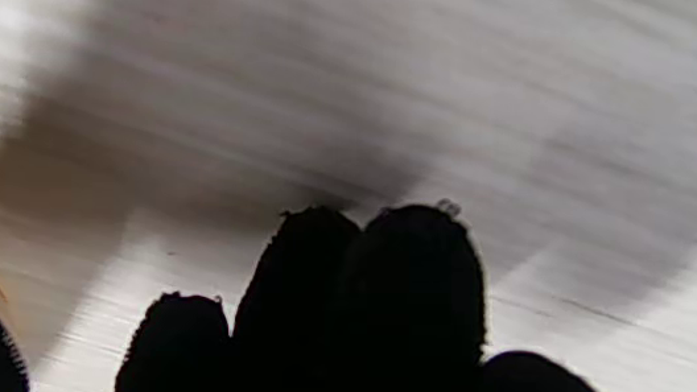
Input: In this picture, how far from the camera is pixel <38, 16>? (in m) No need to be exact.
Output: 0.09
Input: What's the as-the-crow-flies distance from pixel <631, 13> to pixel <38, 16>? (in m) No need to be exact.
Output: 0.07
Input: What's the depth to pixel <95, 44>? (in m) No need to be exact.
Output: 0.10
